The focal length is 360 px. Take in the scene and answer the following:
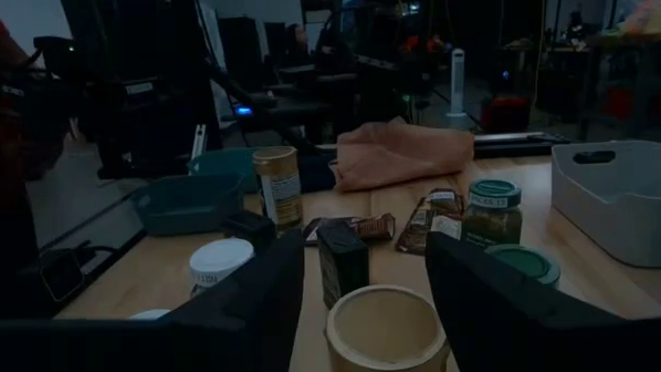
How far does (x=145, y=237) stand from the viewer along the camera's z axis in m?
0.528

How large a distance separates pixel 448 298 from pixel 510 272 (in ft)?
0.062

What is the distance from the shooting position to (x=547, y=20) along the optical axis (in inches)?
122.71

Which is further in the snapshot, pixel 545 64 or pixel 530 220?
pixel 545 64

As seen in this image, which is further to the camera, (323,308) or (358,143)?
(358,143)

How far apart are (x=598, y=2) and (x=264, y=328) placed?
404.0 centimetres

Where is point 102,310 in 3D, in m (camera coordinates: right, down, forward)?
(-0.239, 0.130, 0.377)

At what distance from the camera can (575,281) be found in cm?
35.0

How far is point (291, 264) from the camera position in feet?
0.276

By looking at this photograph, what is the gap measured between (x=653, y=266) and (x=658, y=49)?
232.7 cm

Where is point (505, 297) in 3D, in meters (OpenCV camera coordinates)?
(0.033, 0.021, 0.066)

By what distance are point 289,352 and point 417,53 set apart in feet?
1.757

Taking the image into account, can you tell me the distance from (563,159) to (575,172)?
0.028 m

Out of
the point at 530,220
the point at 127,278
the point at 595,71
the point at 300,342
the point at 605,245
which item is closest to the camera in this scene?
the point at 300,342

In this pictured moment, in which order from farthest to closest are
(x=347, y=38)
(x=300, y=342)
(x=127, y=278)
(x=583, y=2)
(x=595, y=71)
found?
(x=583, y=2) → (x=595, y=71) → (x=347, y=38) → (x=127, y=278) → (x=300, y=342)

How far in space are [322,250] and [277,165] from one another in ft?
0.598

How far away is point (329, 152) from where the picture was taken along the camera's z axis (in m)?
0.766

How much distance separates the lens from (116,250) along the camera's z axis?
1.601 ft

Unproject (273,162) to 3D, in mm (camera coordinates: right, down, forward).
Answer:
(-73, -31, 462)

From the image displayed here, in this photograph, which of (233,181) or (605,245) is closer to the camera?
(605,245)

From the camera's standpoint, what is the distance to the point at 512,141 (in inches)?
30.79

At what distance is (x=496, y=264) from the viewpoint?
0.268 feet

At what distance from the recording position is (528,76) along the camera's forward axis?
3.279 meters
